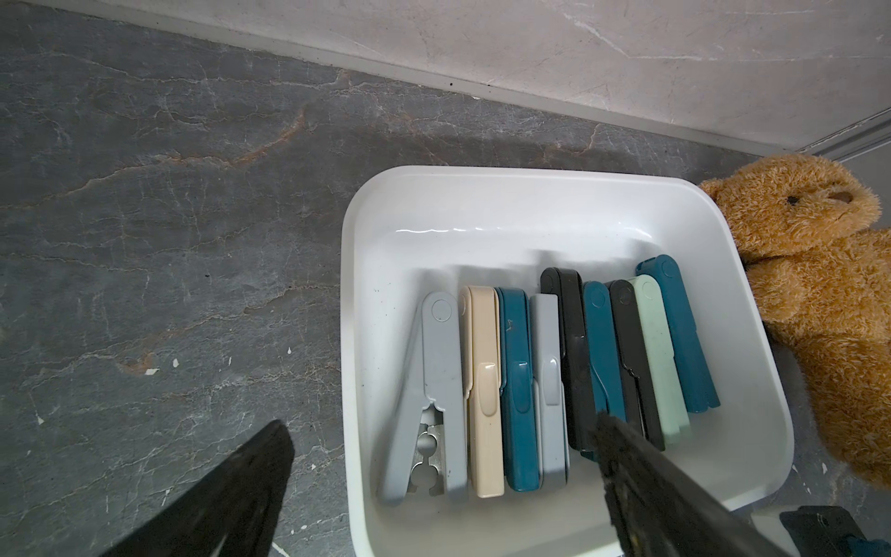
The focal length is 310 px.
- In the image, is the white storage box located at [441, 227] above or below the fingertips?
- above
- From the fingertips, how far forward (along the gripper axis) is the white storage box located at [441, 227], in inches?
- 8.2 in
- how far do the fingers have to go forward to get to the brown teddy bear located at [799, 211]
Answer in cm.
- 24.1 cm
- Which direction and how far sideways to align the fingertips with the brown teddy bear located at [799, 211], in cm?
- right 35.9 cm
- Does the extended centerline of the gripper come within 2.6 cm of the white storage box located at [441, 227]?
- yes
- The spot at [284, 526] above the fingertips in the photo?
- no
